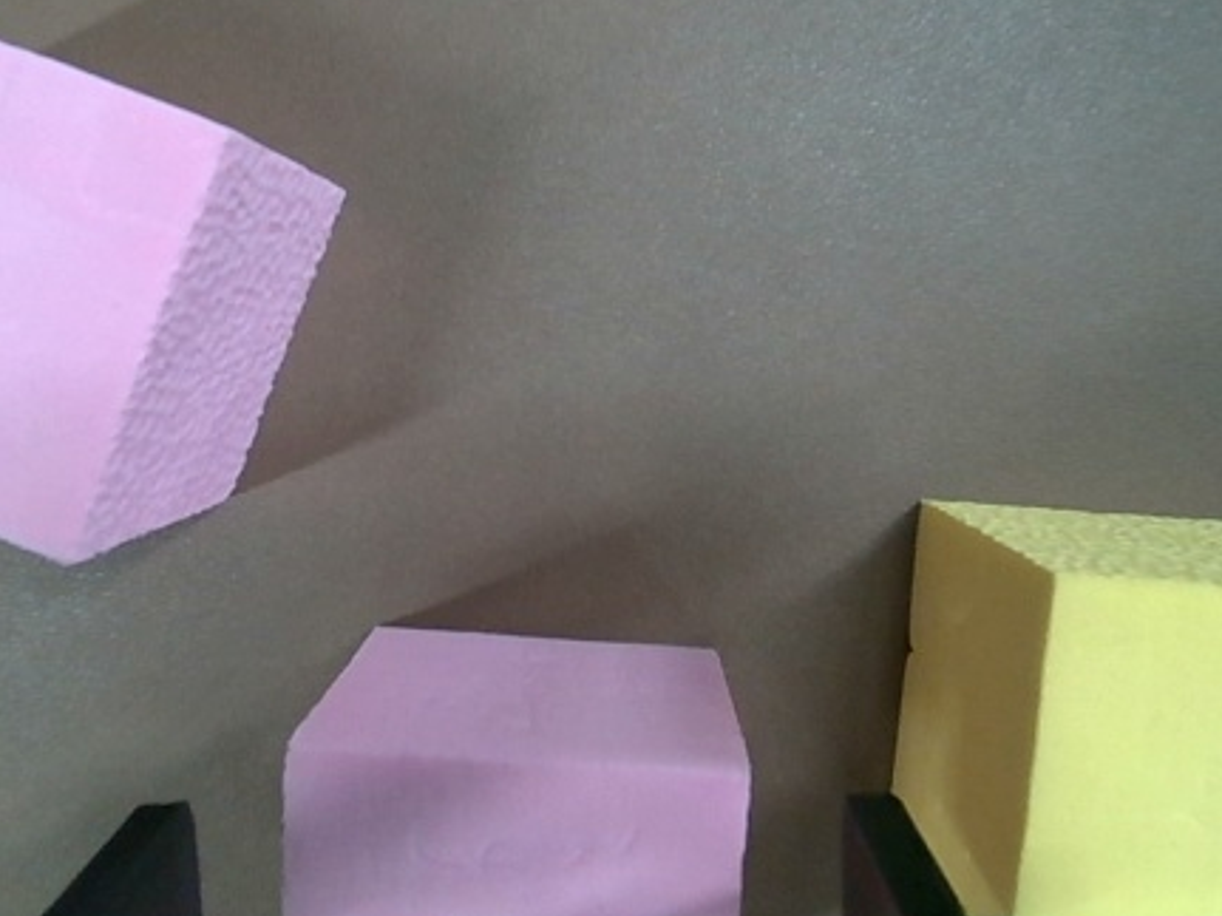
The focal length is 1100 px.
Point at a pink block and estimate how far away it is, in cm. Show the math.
Position in the image: (514, 809)
Edge pixels: (288, 860), (738, 873)
Span in pixels = sqrt((738 - 288)^2 + (873 - 860)^2) = 450 px
Physical span: about 5.8 cm
Distance from the camera = focal length * physical span / span in pixels = 1100 * 5.8 / 450 = 14.2 cm
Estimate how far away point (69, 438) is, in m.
0.139
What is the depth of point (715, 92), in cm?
19.1
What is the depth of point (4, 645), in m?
0.201
